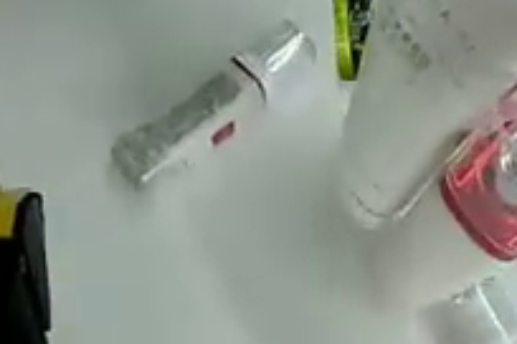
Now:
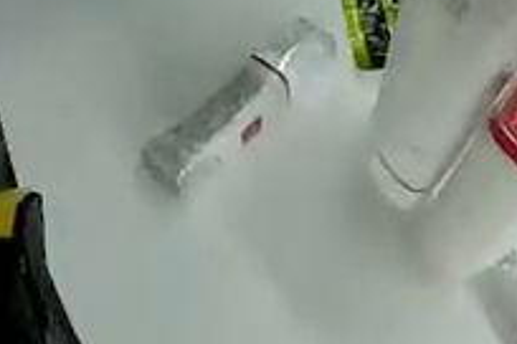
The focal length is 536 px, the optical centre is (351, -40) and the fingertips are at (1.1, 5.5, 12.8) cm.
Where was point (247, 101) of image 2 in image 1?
[220, 106]
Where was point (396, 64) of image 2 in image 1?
[359, 99]
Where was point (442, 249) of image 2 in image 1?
[399, 278]
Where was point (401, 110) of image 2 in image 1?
[363, 143]
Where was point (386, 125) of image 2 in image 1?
[353, 148]
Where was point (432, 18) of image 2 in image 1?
[393, 65]
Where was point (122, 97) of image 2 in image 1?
[104, 91]
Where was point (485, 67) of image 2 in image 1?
[443, 121]
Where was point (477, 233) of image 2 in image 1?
[434, 269]
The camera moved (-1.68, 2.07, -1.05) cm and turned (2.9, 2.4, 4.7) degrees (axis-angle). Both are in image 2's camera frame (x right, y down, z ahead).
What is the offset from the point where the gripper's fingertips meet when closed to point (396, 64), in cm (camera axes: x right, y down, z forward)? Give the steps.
Same point in image 1: (359, 99)
Lens distortion: small
Corrected for the turn = (359, 99) rotated by (-2.9, -2.4, -4.7) degrees = (349, 128)
Disparity in y = 128 - 64 = 64 px
Pixels from centre = 128 - (-40) = 168 px
Depth = (focal length * move down - pixels from centre * move ahead) / disparity = (536 * 2.07 - 168 * (-1.05)) / 64 = (1109.52 - (-176.4)) / 64 = 1285.92 / 64 = 20.1 cm
Right of the camera = (x - centre x) * depth / focal length = (396 - 351) * 20.1 / 536 = 1.7 cm
Down from the camera = (y - centre y) * depth / focal length = (64 - (-40)) * 20.1 / 536 = 3.9 cm
Offset = (right, down, depth) - fingertips = (1.7, 3.9, 20.1) - (1.1, 5.5, 12.8) = (0.6, -1.6, 7.3) cm
Between the fingers? no
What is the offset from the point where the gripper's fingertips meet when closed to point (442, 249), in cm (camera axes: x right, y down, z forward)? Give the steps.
Same point in image 1: (399, 278)
Lens distortion: too large to triangulate
Estimated depth ≈ 20.9 cm
Right of the camera ≈ 4.0 cm
Down from the camera ≈ 12.7 cm
Offset = (right, down, depth) - fingertips = (4.0, 12.7, 20.9) - (1.1, 5.5, 12.8) = (2.9, 7.2, 8.1) cm
Between the fingers? no
